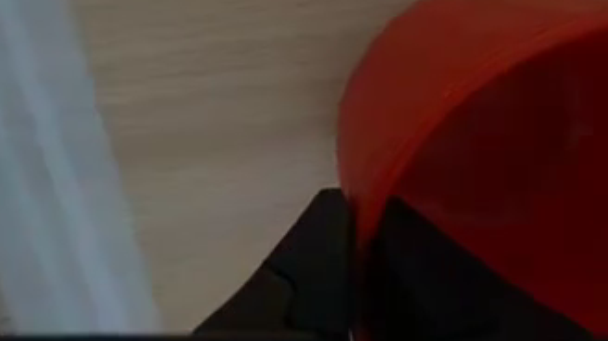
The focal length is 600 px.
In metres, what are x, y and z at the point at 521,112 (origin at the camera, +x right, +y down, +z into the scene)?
(0.063, -0.017, 0.174)

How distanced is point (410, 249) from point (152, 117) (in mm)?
114

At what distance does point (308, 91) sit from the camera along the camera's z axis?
7.01 inches

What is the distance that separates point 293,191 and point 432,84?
103 mm

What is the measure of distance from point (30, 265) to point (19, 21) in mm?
78

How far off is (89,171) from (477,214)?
117mm

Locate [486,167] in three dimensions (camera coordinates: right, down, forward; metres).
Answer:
(0.054, -0.001, 0.180)

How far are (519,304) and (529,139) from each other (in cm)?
12.2

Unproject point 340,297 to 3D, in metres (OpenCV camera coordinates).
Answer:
(0.004, 0.014, 0.068)

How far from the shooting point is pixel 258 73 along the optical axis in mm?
174

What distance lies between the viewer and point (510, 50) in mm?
85

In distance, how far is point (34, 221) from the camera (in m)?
0.185

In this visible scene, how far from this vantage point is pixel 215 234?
19.5cm

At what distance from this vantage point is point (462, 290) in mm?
69

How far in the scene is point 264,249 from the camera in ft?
0.654

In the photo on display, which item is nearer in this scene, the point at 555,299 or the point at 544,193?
the point at 555,299

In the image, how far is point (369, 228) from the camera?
89 mm

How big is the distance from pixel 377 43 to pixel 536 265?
74mm

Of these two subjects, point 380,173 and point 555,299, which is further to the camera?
point 555,299

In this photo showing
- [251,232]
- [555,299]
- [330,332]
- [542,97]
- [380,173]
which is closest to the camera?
[330,332]

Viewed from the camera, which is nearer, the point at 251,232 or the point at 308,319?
the point at 308,319

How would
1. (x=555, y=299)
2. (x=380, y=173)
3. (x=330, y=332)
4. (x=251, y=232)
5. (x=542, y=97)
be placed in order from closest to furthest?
(x=330, y=332) → (x=380, y=173) → (x=555, y=299) → (x=542, y=97) → (x=251, y=232)

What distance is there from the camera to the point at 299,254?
7.8cm
